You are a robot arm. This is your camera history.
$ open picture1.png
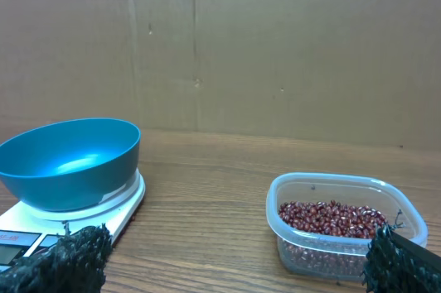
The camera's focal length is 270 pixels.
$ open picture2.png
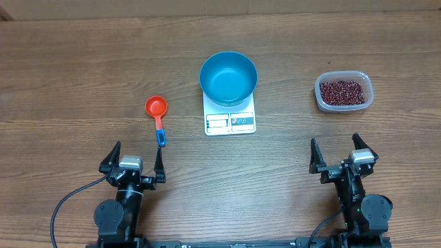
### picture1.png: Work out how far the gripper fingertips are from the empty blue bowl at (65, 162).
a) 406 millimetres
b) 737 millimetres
a

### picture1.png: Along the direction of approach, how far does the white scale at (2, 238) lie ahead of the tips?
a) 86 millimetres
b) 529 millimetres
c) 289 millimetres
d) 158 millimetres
d

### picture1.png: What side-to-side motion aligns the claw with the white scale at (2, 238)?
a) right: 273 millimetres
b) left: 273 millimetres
b

